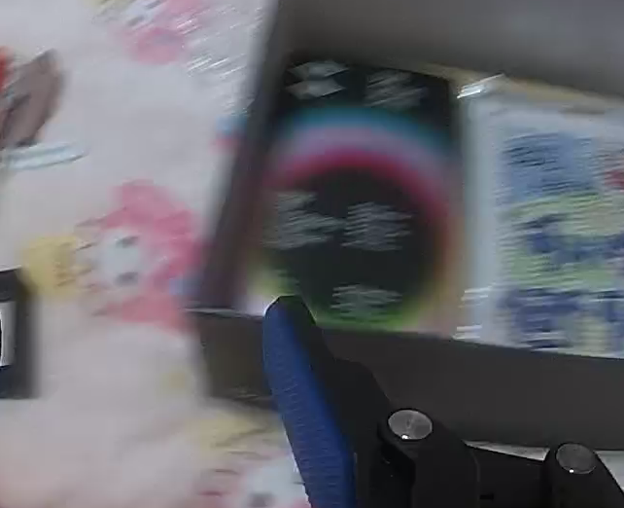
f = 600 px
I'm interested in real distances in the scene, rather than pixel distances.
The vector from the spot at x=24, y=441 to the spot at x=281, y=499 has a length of 122 millimeters.
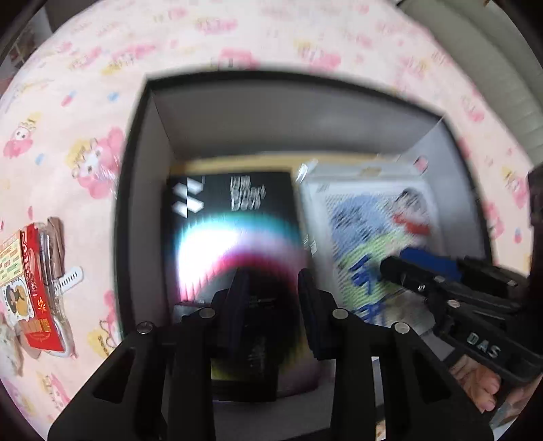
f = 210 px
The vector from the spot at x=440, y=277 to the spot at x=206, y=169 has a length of 197 millimeters.
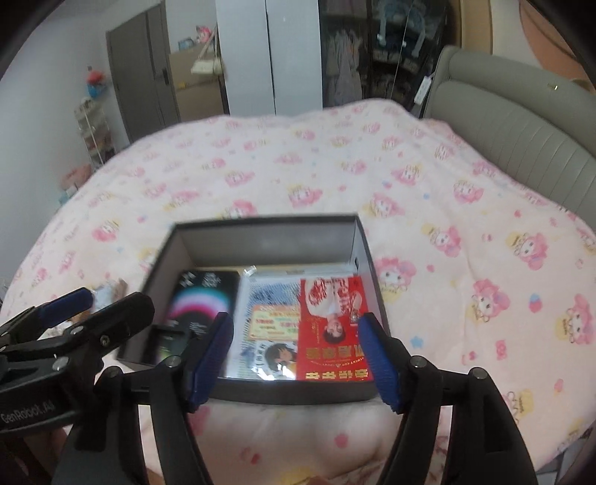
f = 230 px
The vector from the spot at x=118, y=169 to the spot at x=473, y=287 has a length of 1254 millimeters.
